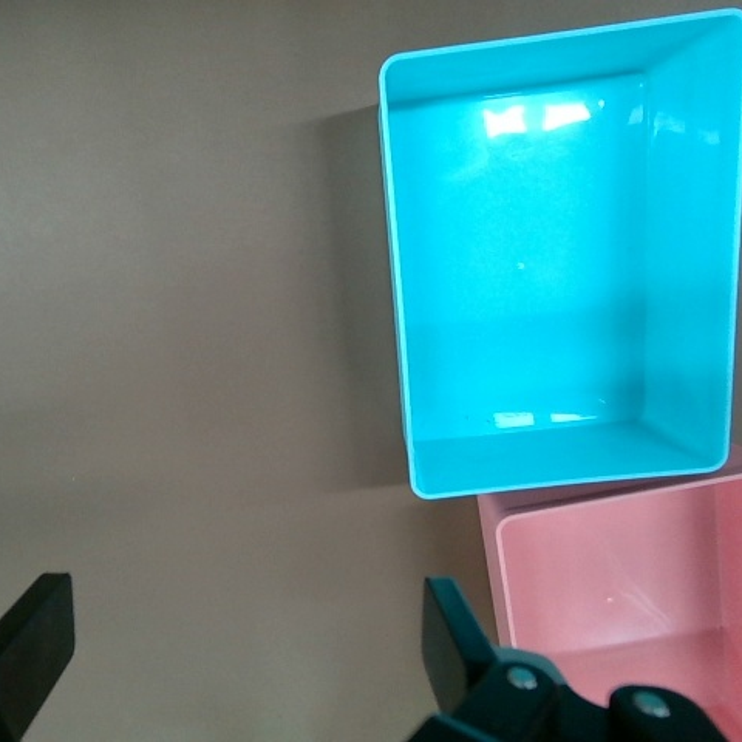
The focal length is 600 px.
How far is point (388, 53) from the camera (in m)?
0.484
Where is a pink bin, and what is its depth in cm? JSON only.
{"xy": [645, 580], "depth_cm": 57.6}
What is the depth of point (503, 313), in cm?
52.8
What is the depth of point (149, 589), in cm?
59.2
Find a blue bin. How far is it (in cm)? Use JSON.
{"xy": [565, 166], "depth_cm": 49.9}
